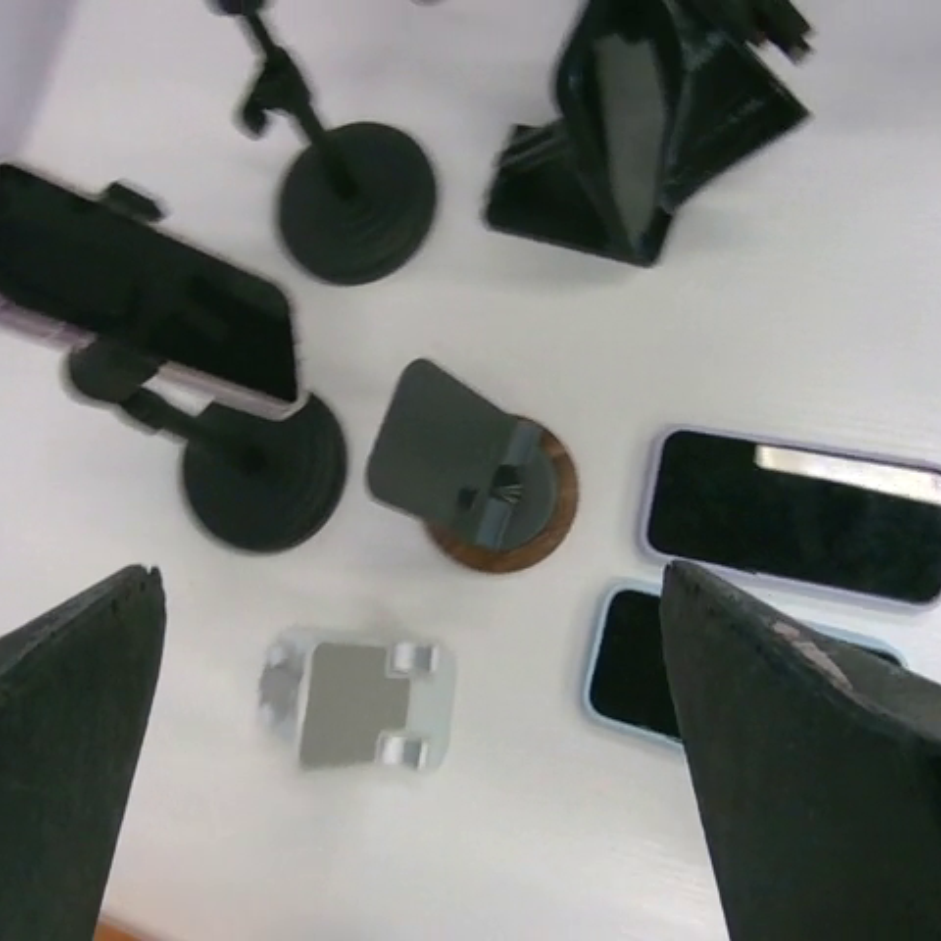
If a printed copy of the photo were rotated by 180 degrees once, where would the flat phone at x=796, y=514 be, right or left?
=> left
Of two statements, 'the flat phone at x=796, y=514 is left of the centre' and 'the flat phone at x=796, y=514 is right of the centre', which is true, the second or the first?
=> the second
